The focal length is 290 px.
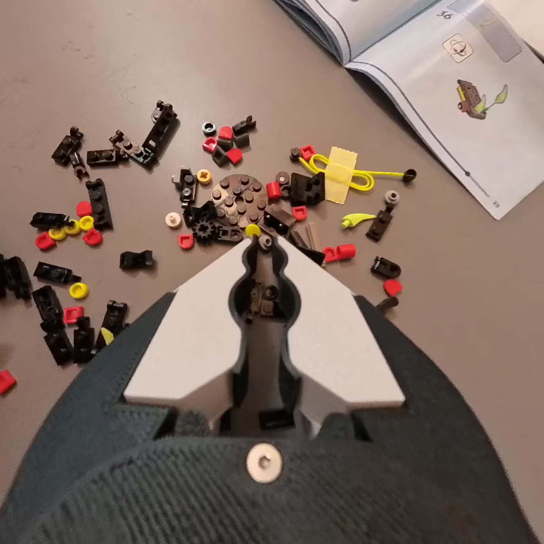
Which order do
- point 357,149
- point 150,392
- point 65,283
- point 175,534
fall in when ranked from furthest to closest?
point 357,149 → point 65,283 → point 150,392 → point 175,534

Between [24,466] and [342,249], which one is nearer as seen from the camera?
[24,466]

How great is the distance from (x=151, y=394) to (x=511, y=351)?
0.175 m

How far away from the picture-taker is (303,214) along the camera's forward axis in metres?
0.160

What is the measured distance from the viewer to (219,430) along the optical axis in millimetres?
137

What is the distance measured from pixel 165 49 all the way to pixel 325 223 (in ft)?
0.498

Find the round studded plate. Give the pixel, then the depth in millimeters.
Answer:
[239,197], 159 millimeters

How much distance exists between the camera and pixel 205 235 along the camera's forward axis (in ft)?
0.484

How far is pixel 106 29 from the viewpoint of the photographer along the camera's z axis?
7.04 inches

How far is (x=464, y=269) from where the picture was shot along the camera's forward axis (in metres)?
0.160

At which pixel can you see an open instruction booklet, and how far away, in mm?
[406,13], 186 mm

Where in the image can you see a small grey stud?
[265,241]

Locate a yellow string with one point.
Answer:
(343, 173)

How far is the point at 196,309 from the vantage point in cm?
8.8

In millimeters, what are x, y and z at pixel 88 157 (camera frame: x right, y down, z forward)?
(-101, -64, 156)

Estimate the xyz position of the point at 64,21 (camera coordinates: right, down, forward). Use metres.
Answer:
(-0.134, -0.162, 0.178)

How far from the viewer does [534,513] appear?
0.453 feet

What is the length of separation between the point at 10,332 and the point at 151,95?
151 millimetres

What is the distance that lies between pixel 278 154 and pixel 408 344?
0.428 feet

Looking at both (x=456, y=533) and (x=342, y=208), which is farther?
(x=342, y=208)

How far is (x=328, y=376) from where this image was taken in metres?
0.070
